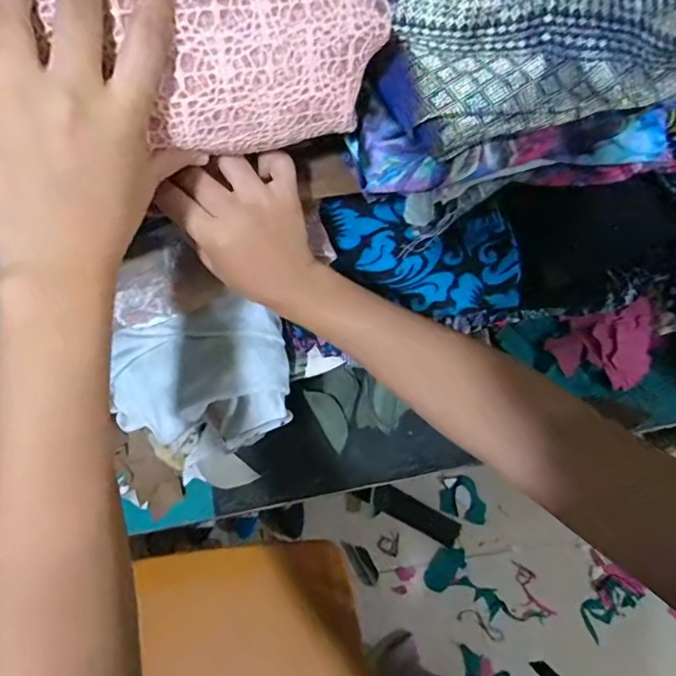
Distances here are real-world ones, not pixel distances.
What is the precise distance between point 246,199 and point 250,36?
0.101 meters

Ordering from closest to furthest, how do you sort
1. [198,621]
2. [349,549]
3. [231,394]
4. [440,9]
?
1. [440,9]
2. [231,394]
3. [198,621]
4. [349,549]

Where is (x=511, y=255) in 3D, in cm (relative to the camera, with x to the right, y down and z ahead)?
(16.5, -7.9, 47.2)

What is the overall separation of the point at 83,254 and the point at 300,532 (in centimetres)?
120.2

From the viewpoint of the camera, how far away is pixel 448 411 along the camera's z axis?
32.9cm

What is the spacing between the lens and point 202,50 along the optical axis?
23.2 centimetres

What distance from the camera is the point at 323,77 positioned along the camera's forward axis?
0.835ft

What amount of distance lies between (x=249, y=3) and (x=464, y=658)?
4.468ft

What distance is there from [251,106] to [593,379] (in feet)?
2.533

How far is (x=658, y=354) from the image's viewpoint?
0.838m

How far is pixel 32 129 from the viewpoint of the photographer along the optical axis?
0.202 meters

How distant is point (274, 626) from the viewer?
74.5cm

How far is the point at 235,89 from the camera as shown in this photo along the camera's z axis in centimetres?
24.4

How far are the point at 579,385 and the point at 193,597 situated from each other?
69.3cm

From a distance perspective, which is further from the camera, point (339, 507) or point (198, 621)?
point (339, 507)

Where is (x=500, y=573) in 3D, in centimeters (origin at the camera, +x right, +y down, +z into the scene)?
(41.4, 59.9, 126.0)

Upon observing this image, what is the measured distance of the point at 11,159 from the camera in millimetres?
202

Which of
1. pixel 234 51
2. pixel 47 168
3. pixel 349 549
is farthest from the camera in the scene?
pixel 349 549

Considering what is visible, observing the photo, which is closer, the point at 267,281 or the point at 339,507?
the point at 267,281

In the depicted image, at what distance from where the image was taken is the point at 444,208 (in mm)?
372

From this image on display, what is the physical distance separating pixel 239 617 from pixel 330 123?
0.716m

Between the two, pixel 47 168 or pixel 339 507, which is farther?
pixel 339 507

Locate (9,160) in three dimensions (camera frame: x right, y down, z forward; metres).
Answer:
(-0.134, -0.072, 0.202)
